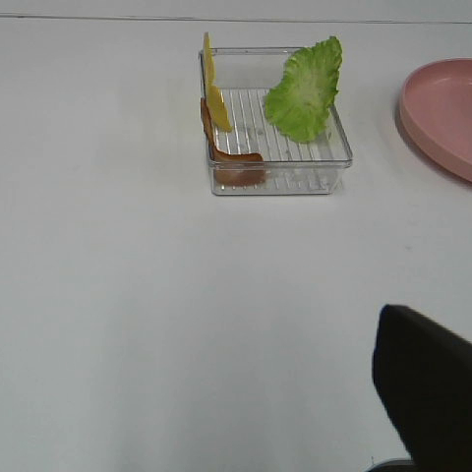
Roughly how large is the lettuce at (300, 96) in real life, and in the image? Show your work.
Physical size ≈ 10.0 cm
Endpoints: (287, 137), (318, 42)
Size in the image = √((318 - 287)² + (137 - 42)²) = 100 px
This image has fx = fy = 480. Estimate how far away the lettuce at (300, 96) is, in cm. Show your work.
Distance = focal length · physical size / size in the image = 480 · 10.0 / 100 = 48.0 cm
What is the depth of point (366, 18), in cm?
69.9
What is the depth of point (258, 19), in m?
0.69
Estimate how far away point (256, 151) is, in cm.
51.5
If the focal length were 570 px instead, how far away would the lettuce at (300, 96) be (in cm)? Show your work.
Distance = focal length · physical size / size in the image = 570 · 10.0 / 100 = 57.0 cm
